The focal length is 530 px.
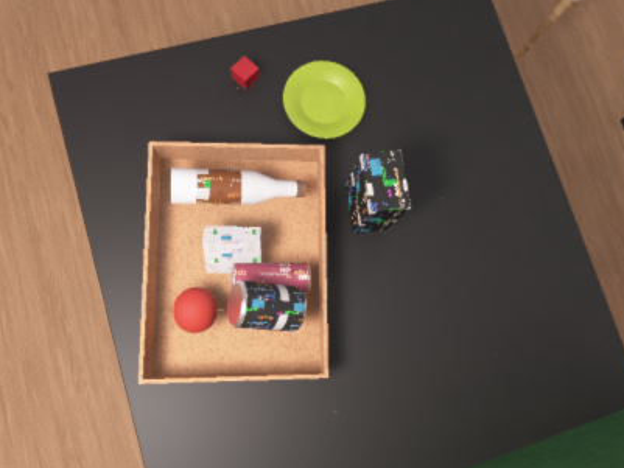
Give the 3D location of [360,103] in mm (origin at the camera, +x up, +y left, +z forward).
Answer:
(254, -93, 1026)

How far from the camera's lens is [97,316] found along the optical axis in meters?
1.702

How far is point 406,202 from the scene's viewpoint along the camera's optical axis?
2.689ft

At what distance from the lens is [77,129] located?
0.990m

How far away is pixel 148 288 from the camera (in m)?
0.889

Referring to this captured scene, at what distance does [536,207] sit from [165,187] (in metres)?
0.712

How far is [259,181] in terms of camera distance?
0.920 meters

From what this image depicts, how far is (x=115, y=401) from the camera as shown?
165.9cm

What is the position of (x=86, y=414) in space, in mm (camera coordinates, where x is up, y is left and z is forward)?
(-549, 687, 1647)

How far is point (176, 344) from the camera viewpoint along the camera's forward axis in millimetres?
931

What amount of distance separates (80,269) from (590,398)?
4.858ft

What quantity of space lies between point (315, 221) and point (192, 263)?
23.4 cm

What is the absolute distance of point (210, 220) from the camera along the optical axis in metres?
0.975

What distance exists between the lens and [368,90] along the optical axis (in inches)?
41.27

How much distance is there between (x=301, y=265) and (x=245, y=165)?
227 mm

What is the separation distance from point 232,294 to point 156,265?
0.184 m

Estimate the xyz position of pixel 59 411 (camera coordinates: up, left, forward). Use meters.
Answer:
(-0.537, 0.764, 1.643)
